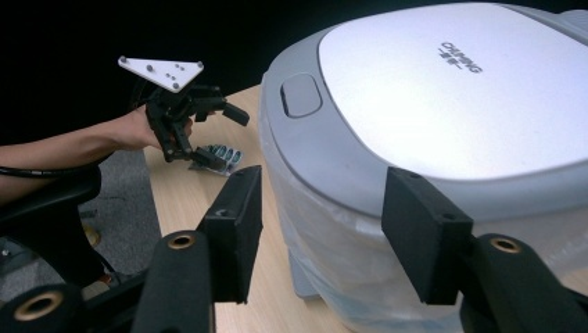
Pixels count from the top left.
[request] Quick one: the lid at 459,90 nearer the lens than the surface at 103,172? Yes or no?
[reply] yes
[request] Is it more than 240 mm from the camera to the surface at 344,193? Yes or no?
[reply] no
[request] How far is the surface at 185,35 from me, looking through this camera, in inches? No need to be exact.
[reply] 25 in
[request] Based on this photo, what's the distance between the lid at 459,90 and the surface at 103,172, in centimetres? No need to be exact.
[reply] 170 cm
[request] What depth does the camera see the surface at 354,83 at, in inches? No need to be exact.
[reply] 7 in
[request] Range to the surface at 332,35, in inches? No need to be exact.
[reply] 9 in
